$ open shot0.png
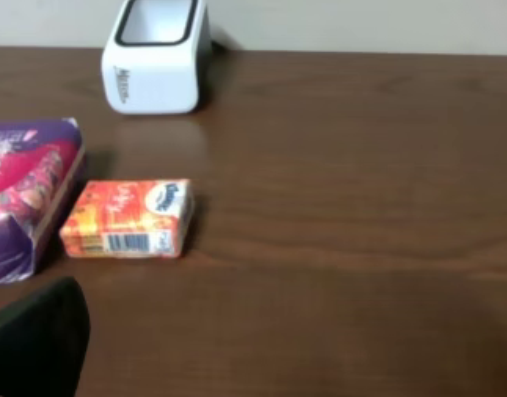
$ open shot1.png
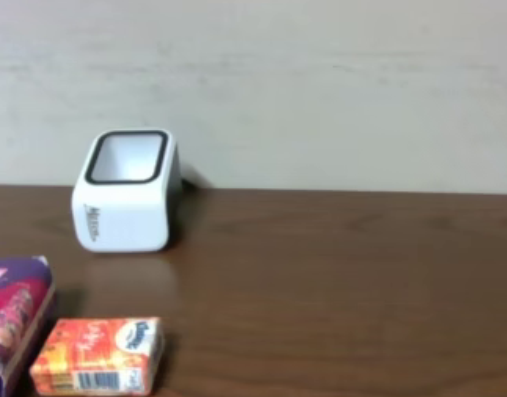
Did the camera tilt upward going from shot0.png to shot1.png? yes
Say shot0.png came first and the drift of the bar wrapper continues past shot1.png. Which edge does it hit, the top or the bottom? the bottom
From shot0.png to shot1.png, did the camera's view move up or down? up
